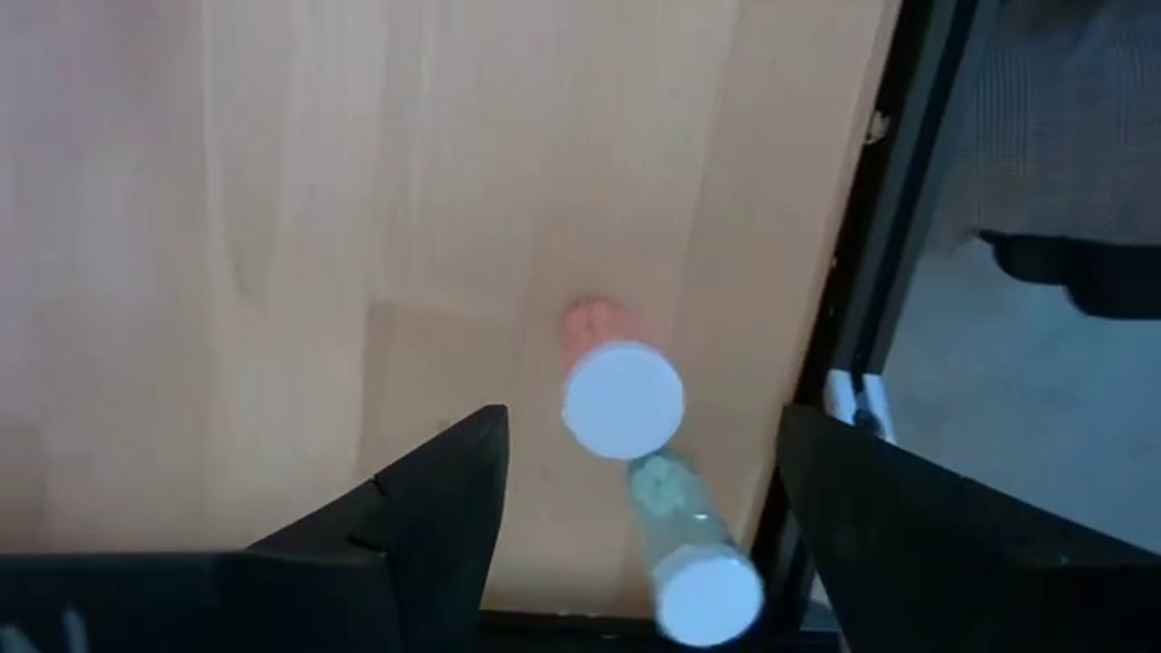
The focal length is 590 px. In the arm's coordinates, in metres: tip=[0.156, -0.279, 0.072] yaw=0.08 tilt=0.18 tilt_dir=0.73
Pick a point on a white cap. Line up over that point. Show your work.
White cap: at (623, 416)
Where the gripper would land: (622, 403)
Gap right in the image ≈ 0.000 m
Gap up in the image ≈ -0.003 m
Image right, in the arm's axes = (cos(yaw), sin(yaw)) = (cos(0.08), sin(0.08)) = (0.997, 0.080)
Image up, in the arm's axes = (-sin(yaw), cos(yaw)) = (-0.080, 0.997)
Move = gap right × image right + gap up × image up = 0.000 × (0.997, 0.080) + (-0.003) × (-0.080, 0.997) = (0.000, -0.003) m
Goal = tip + move = (0.156, -0.279) + (0.000, -0.003) = (0.156, -0.282) m
Length of the move = √(0.000² + (-0.003)²) = 0.003 m
Lined up already (within 0.02 m)? 0.003 < 0.02, so yes
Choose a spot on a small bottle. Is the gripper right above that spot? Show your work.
Small bottle: at (702, 574)
Where the gripper would land: (622, 403)
Gap right in the image ≈ 0.021 m
Gap up in the image ≈ -0.047 m
Image right, in the arm's axes = (cos(yaw), sin(yaw)) = (cos(0.08), sin(0.08)) = (0.997, 0.080)
Image up, in the arm's axes = (-sin(yaw), cos(yaw)) = (-0.080, 0.997)
Move = gap right × image right + gap up × image up = 0.021 × (0.997, 0.080) + (-0.047) × (-0.080, 0.997) = (0.025, -0.045) m
Goal = tip + move = (0.156, -0.279) + (0.025, -0.045) = (0.181, -0.324) m
Length of the move = √(0.025² + (-0.045)²) = 0.051 m
Lined up (within 0.02 m)? 0.051 ≥ 0.02, so no
